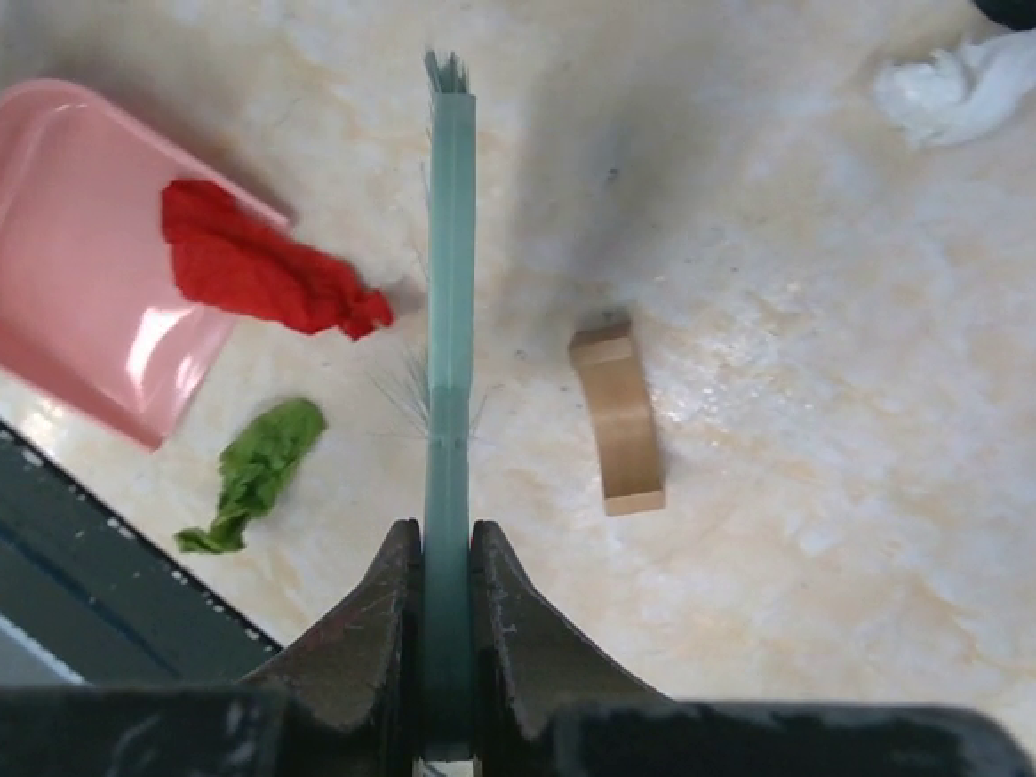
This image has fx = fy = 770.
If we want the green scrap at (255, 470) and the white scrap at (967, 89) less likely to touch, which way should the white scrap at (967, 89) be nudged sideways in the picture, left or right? right
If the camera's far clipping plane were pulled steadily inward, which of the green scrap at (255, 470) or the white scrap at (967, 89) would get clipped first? the green scrap
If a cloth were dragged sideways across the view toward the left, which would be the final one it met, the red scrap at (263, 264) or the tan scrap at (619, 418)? the red scrap
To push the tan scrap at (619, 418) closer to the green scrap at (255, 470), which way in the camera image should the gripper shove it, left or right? left
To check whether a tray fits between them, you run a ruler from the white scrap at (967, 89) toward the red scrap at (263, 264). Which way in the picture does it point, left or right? left
